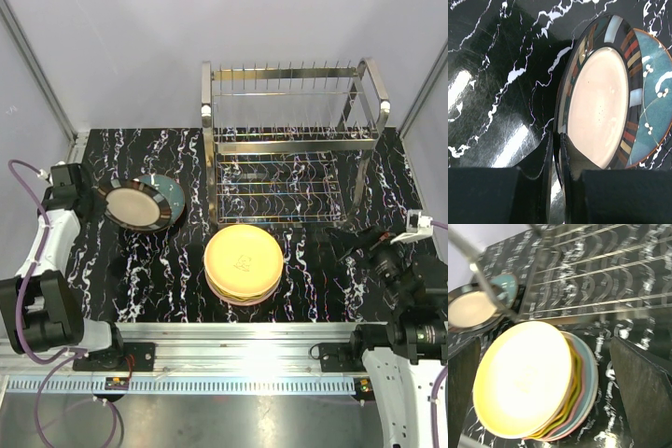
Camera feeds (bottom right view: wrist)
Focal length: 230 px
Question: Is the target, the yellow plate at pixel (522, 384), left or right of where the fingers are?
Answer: Left.

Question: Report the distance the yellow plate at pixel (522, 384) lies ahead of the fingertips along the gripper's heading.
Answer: 7.9 centimetres.

